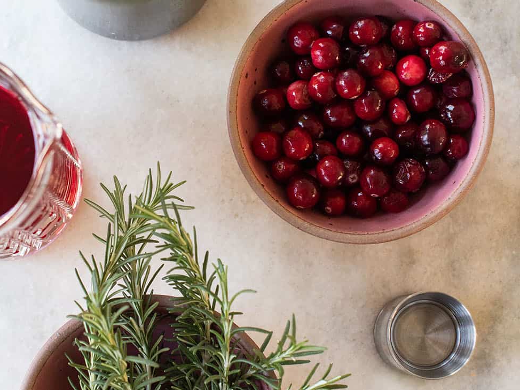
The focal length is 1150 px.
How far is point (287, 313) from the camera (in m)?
0.588
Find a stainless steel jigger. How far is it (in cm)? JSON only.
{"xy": [425, 335], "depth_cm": 59.1}
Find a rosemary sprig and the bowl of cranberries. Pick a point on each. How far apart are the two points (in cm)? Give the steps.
Rosemary sprig: at (180, 380), depth ≈ 49.8 cm
Bowl of cranberries: at (360, 110), depth ≈ 53.7 cm
Difference in the image plane ≈ 14.5 cm
Depth difference = 53.7 - 49.8 = 3.9 cm
Straight-line distance = √(difference in the image plane² + depth difference²) = √(14.5² + 3.9²) = 15.0 cm
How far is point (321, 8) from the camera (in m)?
0.541
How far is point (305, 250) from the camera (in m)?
0.588
